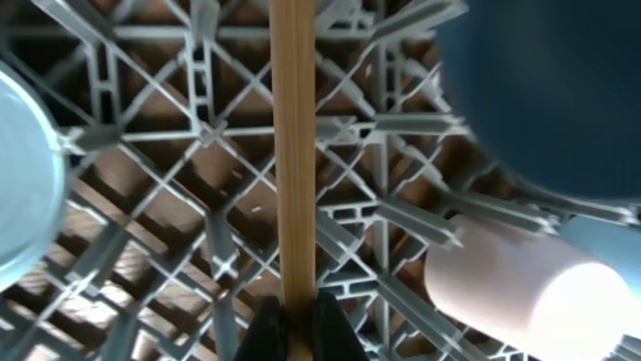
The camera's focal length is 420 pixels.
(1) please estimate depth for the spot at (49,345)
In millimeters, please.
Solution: ~222 mm.
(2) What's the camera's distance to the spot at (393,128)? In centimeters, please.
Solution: ~23.9 cm.
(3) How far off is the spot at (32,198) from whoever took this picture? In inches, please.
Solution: ~6.1 in.
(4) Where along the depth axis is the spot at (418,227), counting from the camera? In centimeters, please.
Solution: ~21.8 cm.
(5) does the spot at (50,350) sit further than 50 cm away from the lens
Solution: No.
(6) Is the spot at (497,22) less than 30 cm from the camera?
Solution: Yes.
